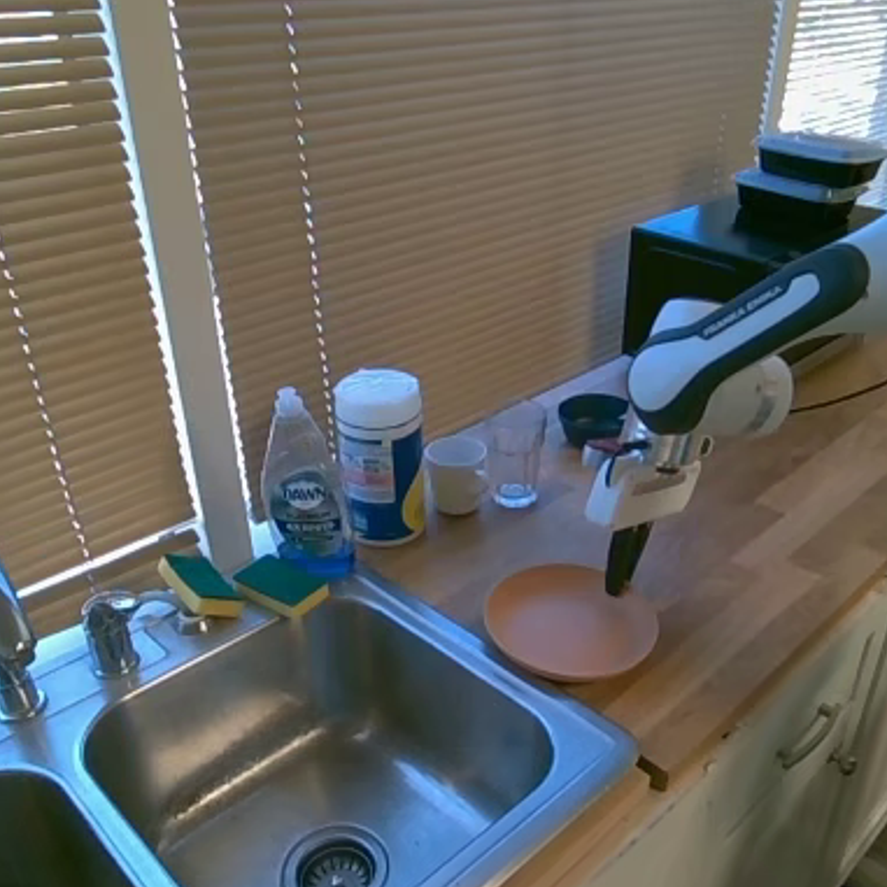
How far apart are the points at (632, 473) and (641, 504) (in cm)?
6.0
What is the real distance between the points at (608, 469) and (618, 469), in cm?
1.3
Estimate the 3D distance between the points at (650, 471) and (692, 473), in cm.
11.6
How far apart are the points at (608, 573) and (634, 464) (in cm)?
16.3
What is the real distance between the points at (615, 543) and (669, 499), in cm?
8.4
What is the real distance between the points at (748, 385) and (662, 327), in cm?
13.5
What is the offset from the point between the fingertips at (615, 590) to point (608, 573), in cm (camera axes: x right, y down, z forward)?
-1.1, -2.1, -1.5
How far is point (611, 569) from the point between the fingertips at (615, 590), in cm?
3.4
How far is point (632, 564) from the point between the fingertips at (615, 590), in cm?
3.7
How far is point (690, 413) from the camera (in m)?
0.88
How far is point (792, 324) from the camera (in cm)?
79.1
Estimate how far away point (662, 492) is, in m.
1.07
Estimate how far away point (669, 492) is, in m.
1.09
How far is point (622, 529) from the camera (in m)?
1.07
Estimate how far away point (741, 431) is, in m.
0.94
